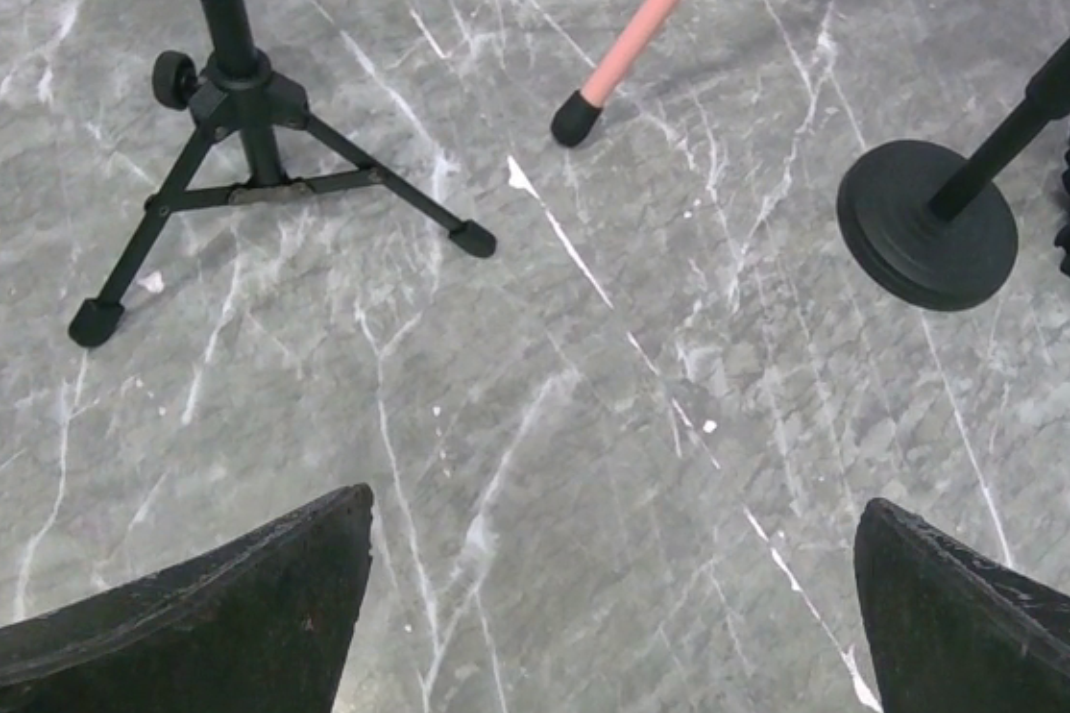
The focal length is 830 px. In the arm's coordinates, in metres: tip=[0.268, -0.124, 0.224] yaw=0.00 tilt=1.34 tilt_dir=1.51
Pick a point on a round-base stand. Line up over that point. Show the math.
Round-base stand: pixel (938, 262)
Spot straight below the gripper: (508, 673)
Offset right in the picture ≈ 0.218 m
Offset up in the picture ≈ 0.225 m
Picture right, in the arm's axes = (cos(yaw), sin(yaw)) = (cos(0.00), sin(0.00)) = (1.000, 0.000)
Picture up, in the arm's axes = (-sin(yaw), cos(yaw)) = (0.000, 1.000)
Move = offset right × picture right + offset up × picture up = 0.218 × (1.000, 0.000) + 0.225 × (0.000, 1.000) = (0.218, 0.225) m
New position = tip + move = (0.268, -0.124) + (0.218, 0.225) = (0.486, 0.101) m
Distance to move = √(0.218² + 0.225²) = 0.313 m
Lined up before moving (within 0.02 m)? 0.313 ≥ 0.02, so no
